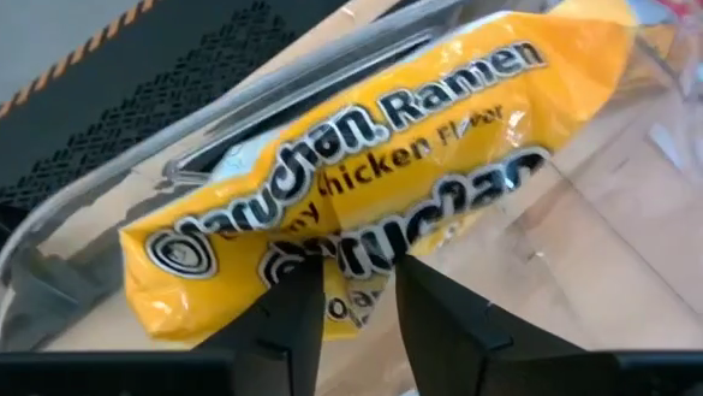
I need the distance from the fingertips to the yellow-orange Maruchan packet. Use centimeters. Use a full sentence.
From the end effector fingertips to the yellow-orange Maruchan packet it is 4.5 cm.
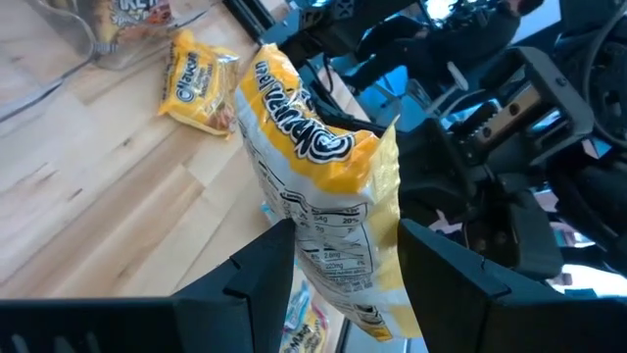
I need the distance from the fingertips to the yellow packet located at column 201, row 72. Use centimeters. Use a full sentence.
From the end effector fingertips to the yellow packet located at column 201, row 72 it is 39.0 cm.
